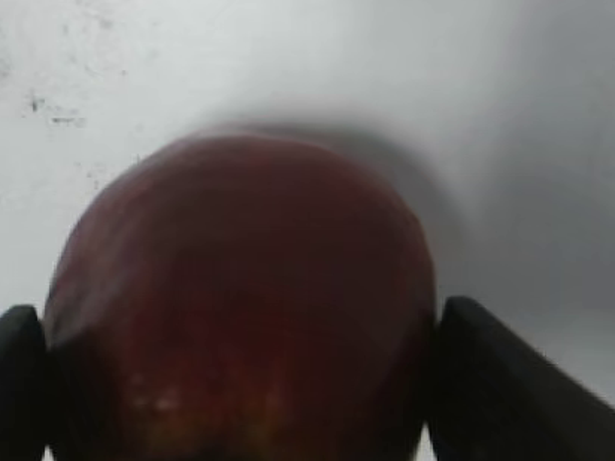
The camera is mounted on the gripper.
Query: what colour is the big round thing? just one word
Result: red
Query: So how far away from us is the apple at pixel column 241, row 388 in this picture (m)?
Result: 0.10
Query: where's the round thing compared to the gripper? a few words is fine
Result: between the gripper's fingers
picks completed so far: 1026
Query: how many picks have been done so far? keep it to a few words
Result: 1026 picks
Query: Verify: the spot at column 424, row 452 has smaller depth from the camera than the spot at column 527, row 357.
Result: no
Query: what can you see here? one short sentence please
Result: there's a dark red round object that looks like an apple, two black gripper fingers and a pale surface.
